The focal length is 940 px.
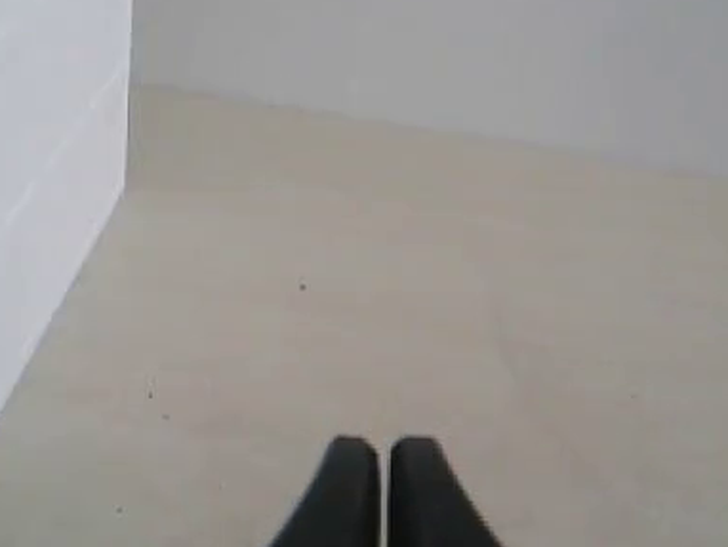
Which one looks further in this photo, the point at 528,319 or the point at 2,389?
the point at 528,319

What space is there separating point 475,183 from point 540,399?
0.740 ft

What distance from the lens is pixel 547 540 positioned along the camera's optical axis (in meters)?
0.36

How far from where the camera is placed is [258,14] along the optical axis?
0.65m

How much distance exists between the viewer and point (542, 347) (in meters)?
0.47

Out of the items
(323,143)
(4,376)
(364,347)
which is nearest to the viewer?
(4,376)

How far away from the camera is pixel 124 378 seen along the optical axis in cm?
40.6

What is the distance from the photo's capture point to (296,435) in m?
0.39

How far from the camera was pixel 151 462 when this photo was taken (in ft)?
1.20

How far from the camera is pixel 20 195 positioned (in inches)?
14.22

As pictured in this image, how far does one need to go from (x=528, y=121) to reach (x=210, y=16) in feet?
0.79

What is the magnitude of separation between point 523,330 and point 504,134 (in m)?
0.25

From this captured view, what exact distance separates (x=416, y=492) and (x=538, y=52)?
60.2 cm

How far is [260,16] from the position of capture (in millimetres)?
653

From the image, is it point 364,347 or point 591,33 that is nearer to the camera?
point 364,347

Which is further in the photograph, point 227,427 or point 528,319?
point 528,319

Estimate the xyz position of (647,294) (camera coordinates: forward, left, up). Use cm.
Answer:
(53.8, -16.4, -1.2)

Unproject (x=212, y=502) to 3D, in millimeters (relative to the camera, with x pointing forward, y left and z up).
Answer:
(352, 56, -84)

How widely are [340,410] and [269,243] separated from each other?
143mm

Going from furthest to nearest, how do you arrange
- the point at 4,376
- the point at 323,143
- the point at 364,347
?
the point at 323,143, the point at 364,347, the point at 4,376

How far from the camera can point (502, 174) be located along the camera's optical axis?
0.65 meters

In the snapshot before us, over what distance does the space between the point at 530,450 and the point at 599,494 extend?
0.111 feet

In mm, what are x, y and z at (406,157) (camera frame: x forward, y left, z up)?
(649, -30, 81)
